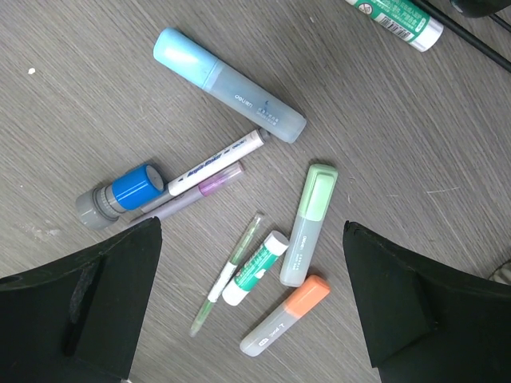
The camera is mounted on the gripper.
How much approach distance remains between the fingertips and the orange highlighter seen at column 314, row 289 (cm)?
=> 3.3 cm
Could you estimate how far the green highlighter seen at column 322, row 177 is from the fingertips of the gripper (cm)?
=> 11.4 cm
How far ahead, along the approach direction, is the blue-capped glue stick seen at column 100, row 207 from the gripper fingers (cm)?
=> 6.1 cm
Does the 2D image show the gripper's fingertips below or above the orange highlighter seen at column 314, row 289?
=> above
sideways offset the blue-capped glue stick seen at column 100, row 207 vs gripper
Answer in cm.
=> left by 11.7 cm
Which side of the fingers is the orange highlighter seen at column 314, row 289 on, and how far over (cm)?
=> right by 5.6 cm
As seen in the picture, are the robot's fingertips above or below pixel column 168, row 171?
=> below
